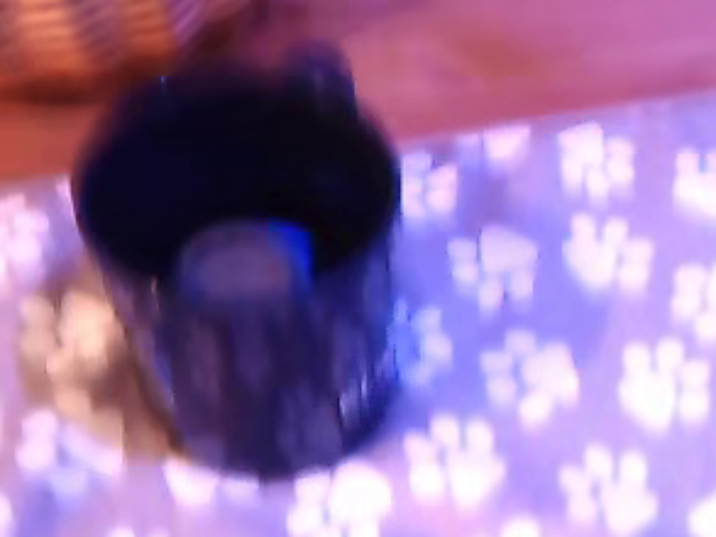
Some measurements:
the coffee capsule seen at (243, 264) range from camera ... 33.6 centimeters
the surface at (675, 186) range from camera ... 39.9 centimeters
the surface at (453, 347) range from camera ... 35.9 centimeters
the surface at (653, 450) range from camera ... 33.5 centimeters
